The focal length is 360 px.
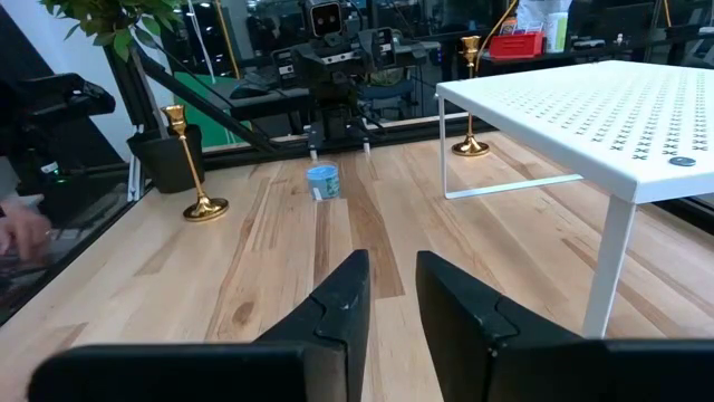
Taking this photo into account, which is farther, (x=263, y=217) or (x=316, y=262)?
(x=263, y=217)

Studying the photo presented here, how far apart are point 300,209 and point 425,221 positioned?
186 mm

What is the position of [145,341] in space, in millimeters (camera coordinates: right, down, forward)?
(-198, 123, 324)

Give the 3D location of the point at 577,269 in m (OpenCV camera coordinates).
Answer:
(0.205, 0.062, 0.346)

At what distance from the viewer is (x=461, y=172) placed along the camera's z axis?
58.6cm

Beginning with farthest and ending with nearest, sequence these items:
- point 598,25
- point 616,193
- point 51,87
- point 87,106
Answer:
point 598,25 > point 87,106 > point 51,87 > point 616,193

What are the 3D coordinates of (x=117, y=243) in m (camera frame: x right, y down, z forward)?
(-0.342, 0.054, 0.496)

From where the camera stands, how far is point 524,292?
32.8cm

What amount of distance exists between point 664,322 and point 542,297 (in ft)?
0.286

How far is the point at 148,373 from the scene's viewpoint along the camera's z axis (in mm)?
35

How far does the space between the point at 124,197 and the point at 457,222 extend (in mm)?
590

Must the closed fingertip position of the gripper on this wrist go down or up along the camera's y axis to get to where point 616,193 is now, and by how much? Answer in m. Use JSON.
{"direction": "up", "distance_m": 0.024}

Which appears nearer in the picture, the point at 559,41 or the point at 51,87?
the point at 51,87

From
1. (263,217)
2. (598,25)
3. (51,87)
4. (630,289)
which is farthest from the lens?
(598,25)

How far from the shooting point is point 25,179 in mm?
702

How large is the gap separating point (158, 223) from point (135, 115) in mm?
225

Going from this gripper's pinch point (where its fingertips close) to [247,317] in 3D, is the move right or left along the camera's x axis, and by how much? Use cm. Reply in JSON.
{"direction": "left", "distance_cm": 12.0}

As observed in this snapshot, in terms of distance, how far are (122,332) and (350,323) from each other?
36.9 centimetres

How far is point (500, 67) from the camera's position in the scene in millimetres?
2454

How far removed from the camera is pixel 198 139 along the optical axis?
636 mm

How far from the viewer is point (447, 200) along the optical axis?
0.504 m

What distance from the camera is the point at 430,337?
3.59 inches

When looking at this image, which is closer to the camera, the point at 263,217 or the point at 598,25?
the point at 263,217

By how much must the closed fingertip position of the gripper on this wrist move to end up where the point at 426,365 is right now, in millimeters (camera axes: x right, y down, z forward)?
(36, 101, 160)

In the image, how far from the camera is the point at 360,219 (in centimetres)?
48.2

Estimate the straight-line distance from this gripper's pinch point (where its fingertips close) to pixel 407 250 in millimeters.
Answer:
301

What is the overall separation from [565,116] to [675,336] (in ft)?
0.604
